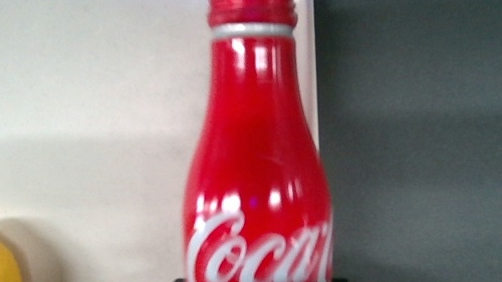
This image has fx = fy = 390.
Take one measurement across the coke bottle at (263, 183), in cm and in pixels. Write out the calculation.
True size ≈ 4.1 cm
Opposite edges: (187, 183), (326, 183)
Apparent size = 326 − 187 = 139 px
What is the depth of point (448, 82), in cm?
16.3
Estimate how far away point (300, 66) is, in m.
0.16
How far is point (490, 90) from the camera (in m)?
0.16
